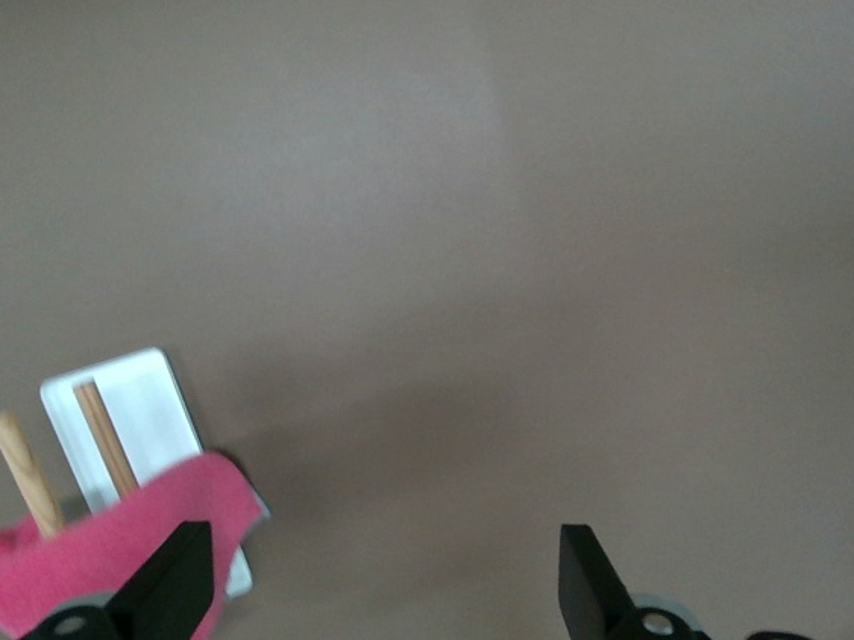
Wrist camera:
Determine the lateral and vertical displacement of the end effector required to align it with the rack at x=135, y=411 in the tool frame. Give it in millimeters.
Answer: 242 mm left / 56 mm down
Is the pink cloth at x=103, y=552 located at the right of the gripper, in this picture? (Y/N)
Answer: N
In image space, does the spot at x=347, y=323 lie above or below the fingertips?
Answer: above
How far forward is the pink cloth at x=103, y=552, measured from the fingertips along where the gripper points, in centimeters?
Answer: roughly 18.0 cm
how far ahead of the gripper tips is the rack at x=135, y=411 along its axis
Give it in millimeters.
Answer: roughly 338 mm
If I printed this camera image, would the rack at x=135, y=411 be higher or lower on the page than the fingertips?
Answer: higher
